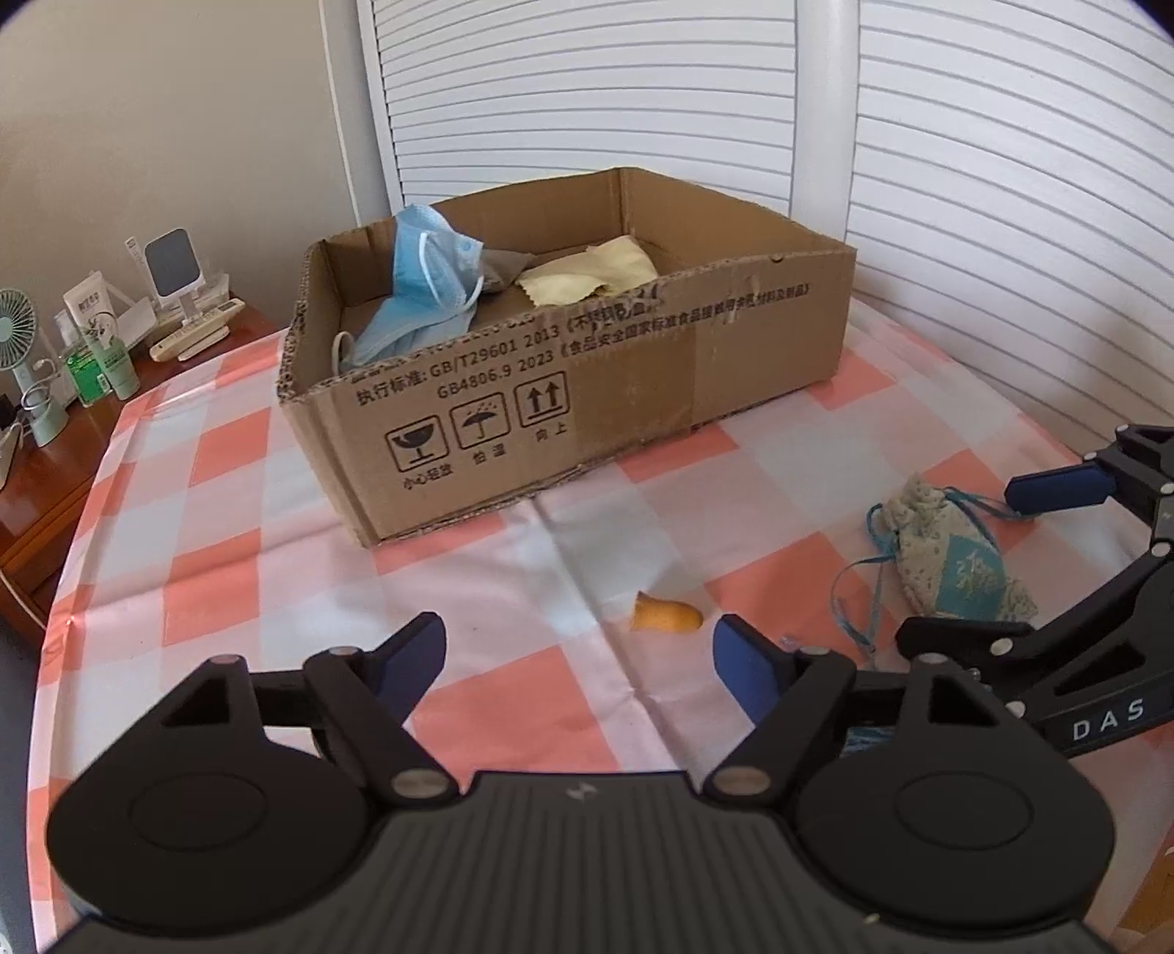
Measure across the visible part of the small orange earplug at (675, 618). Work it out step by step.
Physical size ≈ 2.4 cm
Edges: (632, 609), (702, 625)
Size in pixels = √((702 - 632)² + (625 - 609)²) = 72 px
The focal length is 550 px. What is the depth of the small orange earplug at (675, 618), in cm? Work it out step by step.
Distance from the camera = focal length · physical size / size in pixels = 550 · 2.4 / 72 = 18.3 cm
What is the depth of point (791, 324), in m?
0.23
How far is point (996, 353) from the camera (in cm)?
32.9
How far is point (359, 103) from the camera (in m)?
0.72
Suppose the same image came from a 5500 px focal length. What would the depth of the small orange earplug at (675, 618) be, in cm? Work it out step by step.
Distance from the camera = focal length · physical size / size in pixels = 5500 · 2.4 / 72 = 183.3 cm
